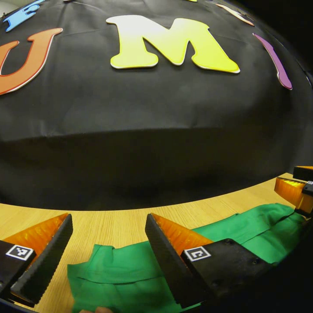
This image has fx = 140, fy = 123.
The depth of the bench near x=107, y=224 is 8.3 inches.
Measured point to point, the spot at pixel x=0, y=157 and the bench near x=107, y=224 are 12.7 inches apart.
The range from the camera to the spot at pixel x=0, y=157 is 6.9 inches.
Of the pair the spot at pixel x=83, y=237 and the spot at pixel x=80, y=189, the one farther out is the spot at pixel x=80, y=189.
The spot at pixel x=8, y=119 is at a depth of 6.8 inches.
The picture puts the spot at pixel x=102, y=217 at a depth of 9.0 inches.
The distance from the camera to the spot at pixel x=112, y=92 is 9.4 inches.
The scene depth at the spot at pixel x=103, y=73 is 9.1 inches.
